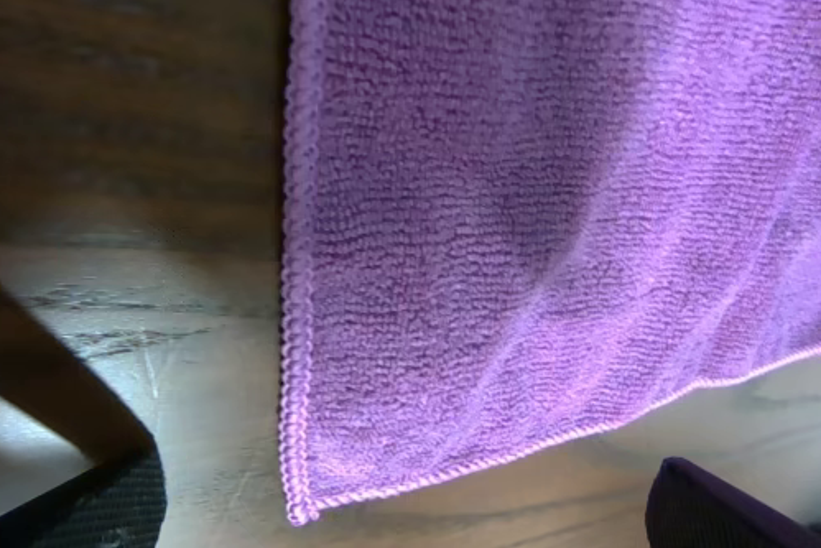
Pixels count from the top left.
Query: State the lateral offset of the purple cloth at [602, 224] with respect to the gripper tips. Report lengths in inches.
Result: 1.9in right
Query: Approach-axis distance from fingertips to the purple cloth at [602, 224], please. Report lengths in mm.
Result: Around 46mm
